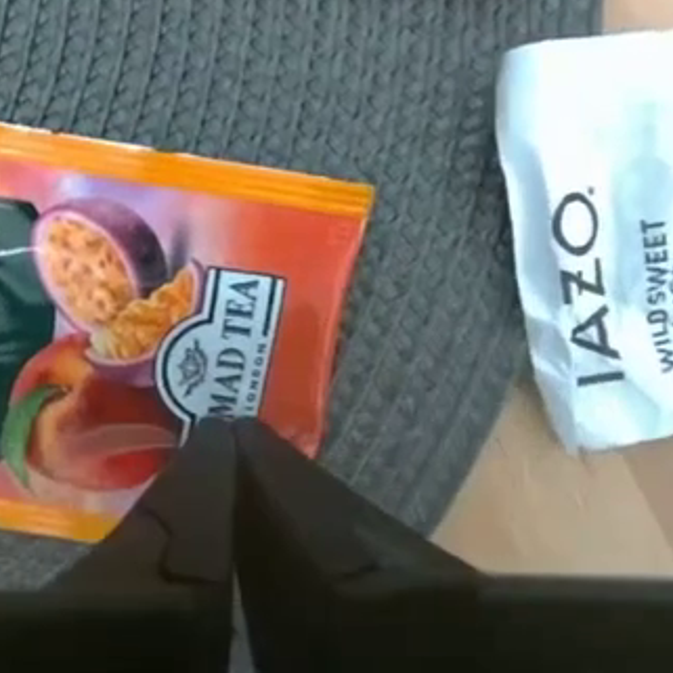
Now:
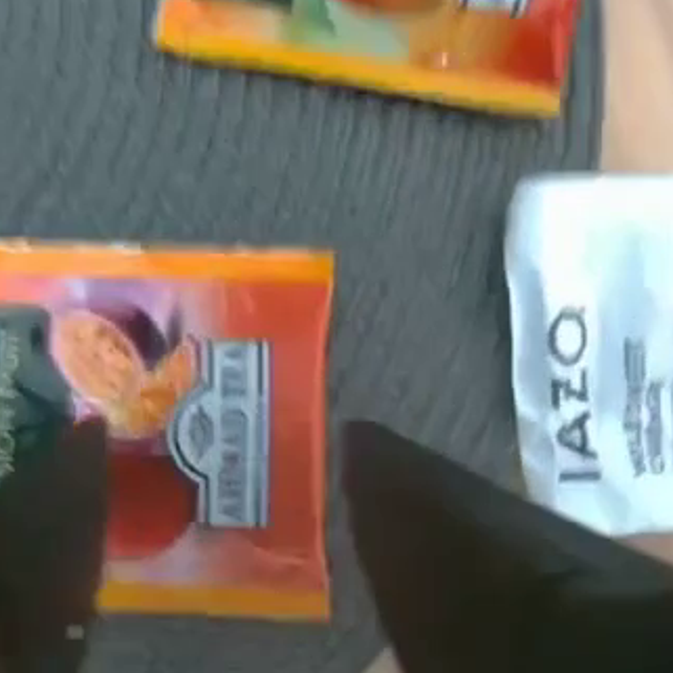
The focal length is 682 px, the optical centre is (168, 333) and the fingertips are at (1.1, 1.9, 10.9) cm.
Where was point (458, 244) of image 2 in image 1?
[448, 121]
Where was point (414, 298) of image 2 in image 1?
[403, 188]
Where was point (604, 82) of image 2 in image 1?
out of view
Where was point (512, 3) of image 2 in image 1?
out of view
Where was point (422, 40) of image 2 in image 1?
out of view
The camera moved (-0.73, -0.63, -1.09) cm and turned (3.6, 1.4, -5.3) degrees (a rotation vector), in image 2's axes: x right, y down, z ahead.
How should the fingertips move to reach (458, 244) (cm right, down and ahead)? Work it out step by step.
In image 1: (448, 121)
Lens distortion: small
Without the rotation = (448, 121) rotated by (-3.6, -1.4, 5.3) degrees = (440, 194)
Disparity in y = 194 - 244 = -50 px
Pixels from centre = 194 - 333 = -139 px
Depth = (focal length * move down - pixels from centre * move ahead) / disparity = (682 * (-0.63) - (-139) * (-1.09)) / (-50) = (-429.66 - 151.51) / (-50) = -581.17 / (-50) = 11.6 cm
Right of the camera = (x - centre x) * depth / focal length = (458 - 168) * 11.6 / 682 = 4.9 cm
Down from the camera = (y - centre y) * depth / focal length = (244 - 333) * 11.6 / 682 = -1.5 cm
Offset = (right, down, depth) - fingertips = (4.9, -1.5, 11.6) - (1.1, 1.9, 10.9) = (3.8, -3.4, 0.7) cm
Between the fingers? no
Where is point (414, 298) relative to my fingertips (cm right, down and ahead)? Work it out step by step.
In image 1: (403, 188)
Lens distortion: small
Without the rotation = (403, 188) rotated by (-3.6, -1.4, 5.3) degrees = (392, 254)
Disparity in y = 254 - 298 = -44 px
Pixels from centre = 254 - 333 = -79 px
Depth = (focal length * move down - pixels from centre * move ahead) / disparity = (682 * (-0.63) - (-79) * (-1.09)) / (-44) = (-429.66 - 86.11) / (-44) = -515.77 / (-44) = 11.7 cm
Right of the camera = (x - centre x) * depth / focal length = (414 - 168) * 11.7 / 682 = 4.2 cm
Down from the camera = (y - centre y) * depth / focal length = (298 - 333) * 11.7 / 682 = -0.6 cm
Offset = (right, down, depth) - fingertips = (4.2, -0.6, 11.7) - (1.1, 1.9, 10.9) = (3.1, -2.5, 0.8) cm
Between the fingers? no
